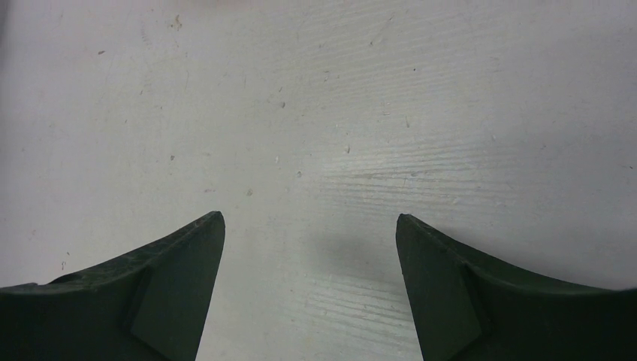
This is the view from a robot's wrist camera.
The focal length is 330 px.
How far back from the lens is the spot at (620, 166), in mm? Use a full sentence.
The estimated depth of the spot at (620, 166) from the camera is 141 mm.
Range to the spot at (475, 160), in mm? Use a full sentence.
The spot at (475, 160) has a depth from the camera of 169 mm.
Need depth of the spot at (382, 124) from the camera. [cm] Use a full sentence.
Seen from the camera, the spot at (382, 124) lies at a depth of 19.5 cm.
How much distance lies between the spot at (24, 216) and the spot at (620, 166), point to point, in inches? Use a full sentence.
The estimated distance from the spot at (620, 166) to the spot at (24, 216) is 22.5 in.
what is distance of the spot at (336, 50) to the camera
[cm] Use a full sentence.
The range from the camera to the spot at (336, 50) is 21.6 cm.
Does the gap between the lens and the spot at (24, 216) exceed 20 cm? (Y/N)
Y
